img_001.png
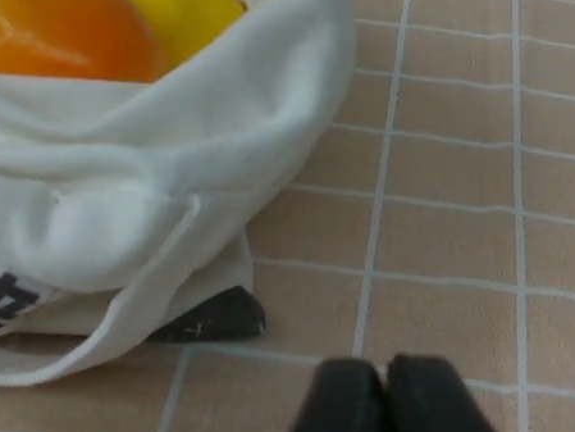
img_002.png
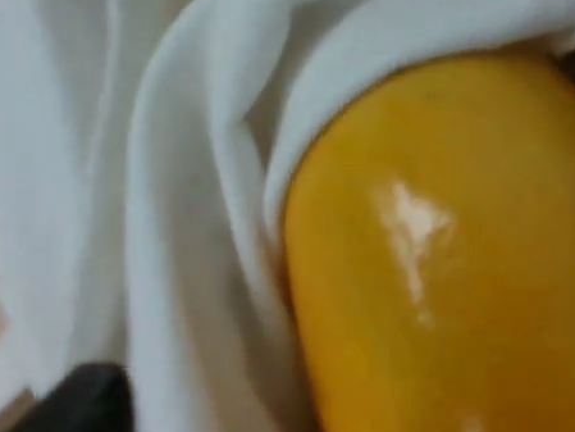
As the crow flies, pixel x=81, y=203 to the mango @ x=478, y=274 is 3 inches.
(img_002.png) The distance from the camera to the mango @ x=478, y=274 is 7 inches.
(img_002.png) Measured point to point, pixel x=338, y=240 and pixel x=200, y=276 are 1 inch apart.
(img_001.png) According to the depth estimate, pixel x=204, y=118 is 11 inches from the camera.
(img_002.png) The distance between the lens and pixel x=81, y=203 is 8 inches.
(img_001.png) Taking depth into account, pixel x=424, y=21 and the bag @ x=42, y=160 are 10 inches apart.
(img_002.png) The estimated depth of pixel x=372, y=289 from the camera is 7 inches.
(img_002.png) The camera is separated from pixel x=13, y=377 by 9 inches.
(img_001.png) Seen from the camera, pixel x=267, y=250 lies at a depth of 14 inches.
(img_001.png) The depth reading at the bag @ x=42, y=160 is 10 inches.
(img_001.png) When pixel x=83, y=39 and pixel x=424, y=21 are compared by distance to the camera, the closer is pixel x=83, y=39.
